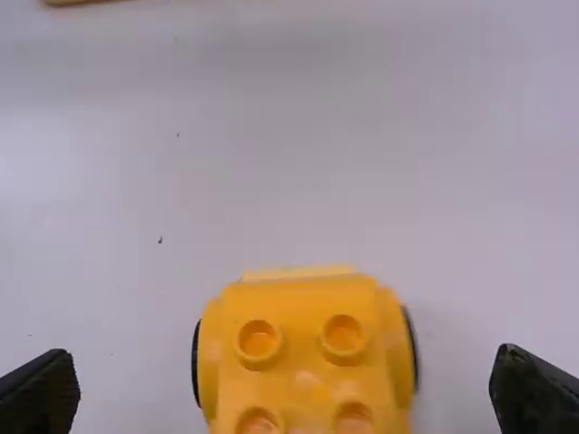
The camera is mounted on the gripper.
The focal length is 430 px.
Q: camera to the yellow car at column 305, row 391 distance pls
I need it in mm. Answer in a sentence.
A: Looking through the camera, the yellow car at column 305, row 391 is about 80 mm away.
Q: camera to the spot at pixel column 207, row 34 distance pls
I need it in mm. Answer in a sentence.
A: Looking through the camera, the spot at pixel column 207, row 34 is about 288 mm away.
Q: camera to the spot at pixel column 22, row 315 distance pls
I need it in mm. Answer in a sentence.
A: Looking through the camera, the spot at pixel column 22, row 315 is about 159 mm away.
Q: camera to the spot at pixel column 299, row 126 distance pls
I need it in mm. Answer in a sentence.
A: Looking through the camera, the spot at pixel column 299, row 126 is about 218 mm away.
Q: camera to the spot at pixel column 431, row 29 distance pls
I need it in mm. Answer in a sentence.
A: Looking through the camera, the spot at pixel column 431, row 29 is about 270 mm away.
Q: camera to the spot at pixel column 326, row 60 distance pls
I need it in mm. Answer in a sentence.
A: Looking through the camera, the spot at pixel column 326, row 60 is about 255 mm away.
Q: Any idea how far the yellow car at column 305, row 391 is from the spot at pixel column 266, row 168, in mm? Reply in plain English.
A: Straight-line distance, the yellow car at column 305, row 391 to the spot at pixel column 266, row 168: 132 mm.
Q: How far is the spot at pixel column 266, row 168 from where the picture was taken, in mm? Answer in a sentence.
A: The estimated depth of the spot at pixel column 266, row 168 from the camera is 200 mm.
